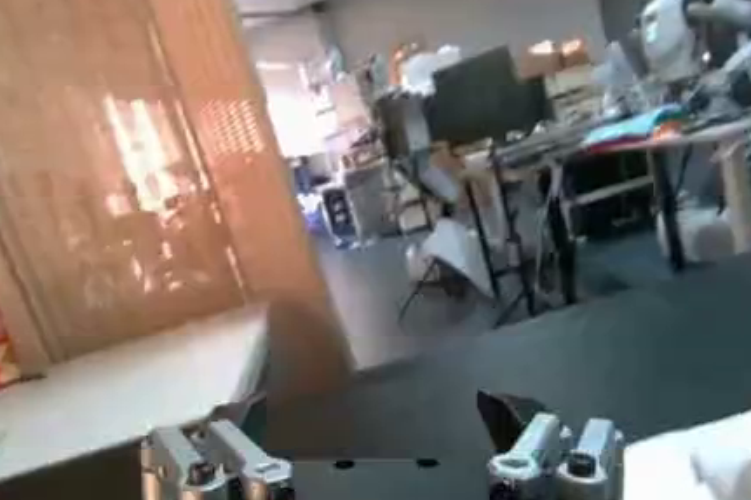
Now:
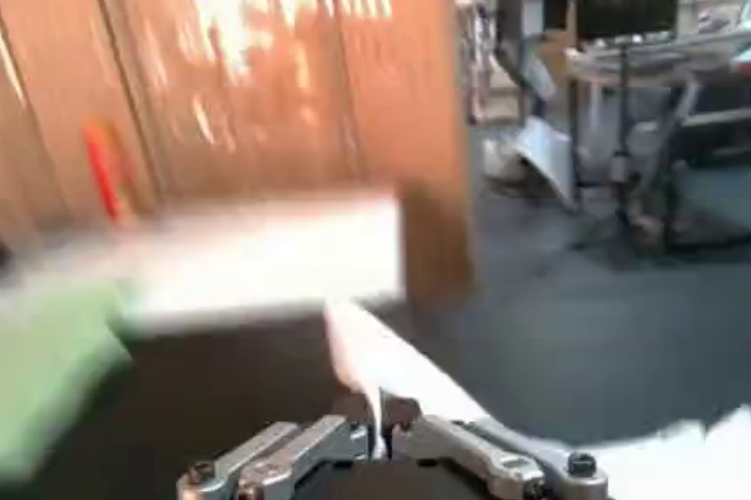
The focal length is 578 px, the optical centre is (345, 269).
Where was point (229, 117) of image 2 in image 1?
[114, 271]
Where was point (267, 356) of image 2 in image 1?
[95, 495]
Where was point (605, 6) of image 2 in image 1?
[462, 115]
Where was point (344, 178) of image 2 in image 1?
[228, 308]
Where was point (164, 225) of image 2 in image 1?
[48, 385]
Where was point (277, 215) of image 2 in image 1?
[156, 354]
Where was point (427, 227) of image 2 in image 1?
[309, 340]
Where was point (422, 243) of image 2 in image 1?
[308, 356]
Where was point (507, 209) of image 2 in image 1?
[436, 309]
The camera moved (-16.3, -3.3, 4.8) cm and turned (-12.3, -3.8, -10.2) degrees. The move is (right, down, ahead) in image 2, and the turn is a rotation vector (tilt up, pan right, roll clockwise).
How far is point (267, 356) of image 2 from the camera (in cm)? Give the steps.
Match in image 1: (95, 495)
Lens distortion: small
With the camera's turn undone = (95, 495) rotated by (12.3, 3.8, 10.2) degrees = (128, 318)
Parallax in x = 128 - 267 = -139 px
Pixels from centre = 128 - 345 = -217 px
Depth = (focal length * move right - pixels from centre * move ahead) / parallax = (578 * (-16.3) - (-217) * 4.8) / (-139) = (-9421.4 - (-1041.6)) / (-139) = -8379.8 / (-139) = 60.3 cm
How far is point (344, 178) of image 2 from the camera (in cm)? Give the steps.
Match in image 1: (228, 308)
Lens distortion: small
With the camera's turn undone = (228, 308) rotated by (12.3, 3.8, 10.2) degrees = (272, 166)
Parallax in x = 272 - 344 = -72 px
Pixels from centre = 272 - 345 = -73 px
Depth = (focal length * move right - pixels from centre * move ahead) / parallax = (578 * (-16.3) - (-73) * 4.8) / (-72) = (-9421.4 - (-350.4)) / (-72) = -9071 / (-72) = 126.0 cm
